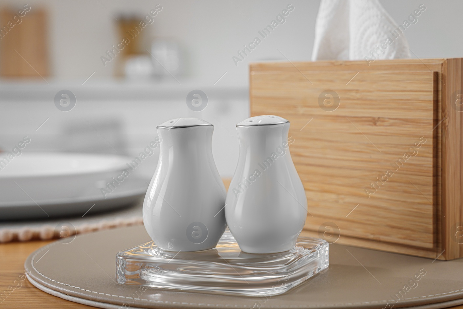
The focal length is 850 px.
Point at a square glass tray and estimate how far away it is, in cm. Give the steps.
Pixel: (222, 267)
Edge pixels: (116, 270), (328, 263)
Size in pixels = √((328 − 116)² + (270 − 263)²) = 212 px
Actual size ≈ 13.7 cm
Distance from the camera = focal length × actual size / size in pixels = 850 × 13.7 / 212 = 54.9 cm
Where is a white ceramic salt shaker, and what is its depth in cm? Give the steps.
Pixel: (265, 188)
Edge pixels: (263, 115), (267, 253)
Size in pixels = √((267 − 263)² + (253 − 115)²) = 138 px
Actual size ≈ 9.0 cm
Distance from the camera = focal length × actual size / size in pixels = 850 × 9.0 / 138 = 55.4 cm
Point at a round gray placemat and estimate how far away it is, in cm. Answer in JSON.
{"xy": [306, 299], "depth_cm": 51.7}
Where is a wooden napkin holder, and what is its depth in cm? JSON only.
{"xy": [389, 150], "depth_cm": 65.9}
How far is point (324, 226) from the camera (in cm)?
71.7
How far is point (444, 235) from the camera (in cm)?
62.9
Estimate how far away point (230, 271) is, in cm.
53.5
